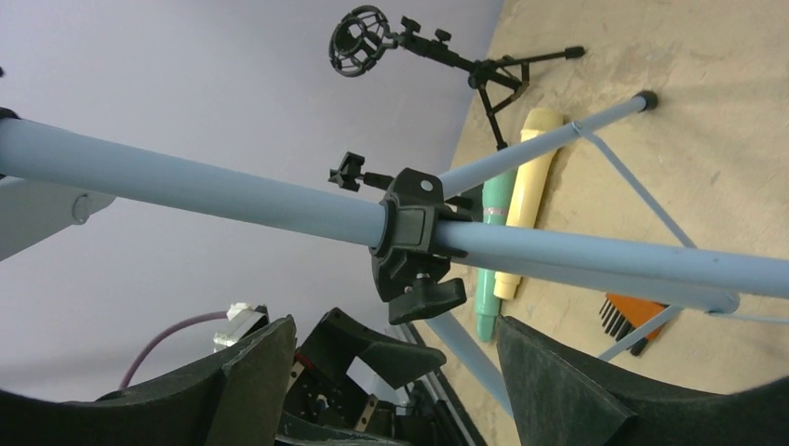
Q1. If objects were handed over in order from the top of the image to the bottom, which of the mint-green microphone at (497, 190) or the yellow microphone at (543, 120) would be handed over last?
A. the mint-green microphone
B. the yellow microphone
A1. A

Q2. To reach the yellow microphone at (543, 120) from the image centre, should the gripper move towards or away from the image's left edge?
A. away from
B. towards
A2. A

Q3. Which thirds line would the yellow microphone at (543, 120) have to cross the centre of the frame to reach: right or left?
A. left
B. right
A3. A

